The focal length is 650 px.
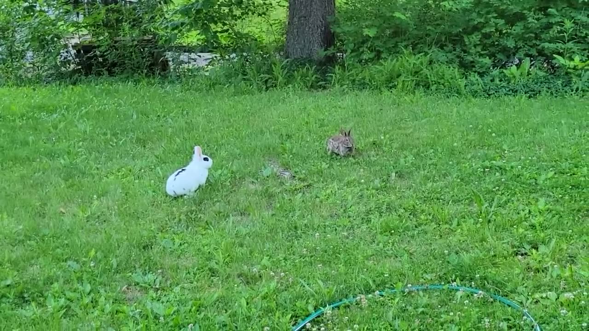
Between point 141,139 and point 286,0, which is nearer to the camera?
point 141,139

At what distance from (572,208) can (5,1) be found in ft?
29.0

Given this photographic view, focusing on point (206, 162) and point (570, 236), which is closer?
point (570, 236)

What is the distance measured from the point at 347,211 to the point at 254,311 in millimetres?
1338

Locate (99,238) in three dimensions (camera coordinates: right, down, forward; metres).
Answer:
(-1.18, 0.44, 3.92)

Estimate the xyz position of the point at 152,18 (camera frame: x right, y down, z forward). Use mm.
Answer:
(-2100, -2181, 9555)

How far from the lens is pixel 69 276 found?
11.5 feet

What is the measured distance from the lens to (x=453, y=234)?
3.87 meters

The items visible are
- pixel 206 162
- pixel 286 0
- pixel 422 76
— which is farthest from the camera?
pixel 286 0

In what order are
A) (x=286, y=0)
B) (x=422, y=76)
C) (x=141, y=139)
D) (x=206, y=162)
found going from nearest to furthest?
1. (x=206, y=162)
2. (x=141, y=139)
3. (x=422, y=76)
4. (x=286, y=0)

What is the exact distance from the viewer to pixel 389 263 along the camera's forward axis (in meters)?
3.55

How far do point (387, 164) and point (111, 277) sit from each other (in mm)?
2428

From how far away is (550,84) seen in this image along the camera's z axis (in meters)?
7.37

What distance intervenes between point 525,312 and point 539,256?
23.3 inches

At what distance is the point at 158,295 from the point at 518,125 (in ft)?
12.8

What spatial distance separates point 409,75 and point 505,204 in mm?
3762

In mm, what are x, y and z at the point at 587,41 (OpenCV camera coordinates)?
(3526, -1496, 7766)

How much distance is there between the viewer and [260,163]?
5234mm

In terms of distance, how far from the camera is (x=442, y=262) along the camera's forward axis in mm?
3539

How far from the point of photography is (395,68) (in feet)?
25.6

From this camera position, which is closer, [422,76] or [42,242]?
[42,242]

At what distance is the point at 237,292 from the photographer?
3.32 metres

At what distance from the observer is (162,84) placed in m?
8.74
